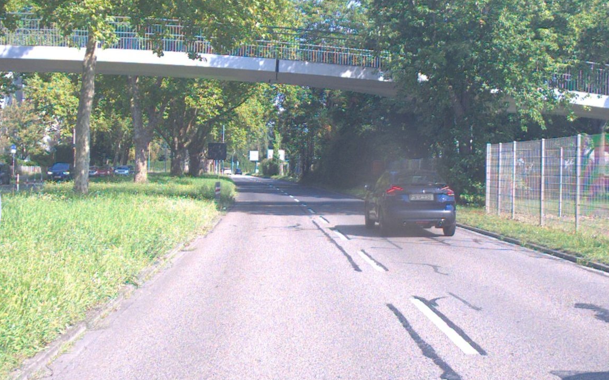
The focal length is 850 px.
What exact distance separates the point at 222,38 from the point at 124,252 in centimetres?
1730

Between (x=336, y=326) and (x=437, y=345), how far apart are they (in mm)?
1257

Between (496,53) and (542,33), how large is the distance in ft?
4.94

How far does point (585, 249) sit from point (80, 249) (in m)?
8.86

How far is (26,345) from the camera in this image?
21.6ft

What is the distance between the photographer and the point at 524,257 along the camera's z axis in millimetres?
15391

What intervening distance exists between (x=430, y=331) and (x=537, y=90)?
1923cm

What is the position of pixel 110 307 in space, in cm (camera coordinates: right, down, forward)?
(-209, 121, 919)

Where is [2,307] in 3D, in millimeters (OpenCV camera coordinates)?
(-2580, 953, 7276)

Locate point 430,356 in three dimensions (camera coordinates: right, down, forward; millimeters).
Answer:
(1064, 1335, 7186)

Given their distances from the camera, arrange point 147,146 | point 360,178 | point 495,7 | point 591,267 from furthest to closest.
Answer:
point 360,178
point 147,146
point 495,7
point 591,267

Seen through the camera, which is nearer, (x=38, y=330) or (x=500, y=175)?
(x=38, y=330)

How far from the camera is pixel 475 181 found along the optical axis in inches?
1151

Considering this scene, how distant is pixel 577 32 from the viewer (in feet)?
85.5

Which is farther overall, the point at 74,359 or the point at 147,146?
the point at 147,146

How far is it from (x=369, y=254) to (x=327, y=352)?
8494 mm

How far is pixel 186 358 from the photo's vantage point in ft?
23.4

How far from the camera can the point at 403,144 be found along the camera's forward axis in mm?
56230

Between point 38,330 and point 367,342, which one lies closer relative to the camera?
point 38,330

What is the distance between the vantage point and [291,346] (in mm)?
7572

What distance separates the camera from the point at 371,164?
53.5 m

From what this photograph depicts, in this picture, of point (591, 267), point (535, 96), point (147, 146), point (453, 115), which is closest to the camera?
point (591, 267)

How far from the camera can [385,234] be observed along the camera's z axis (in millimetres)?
20556
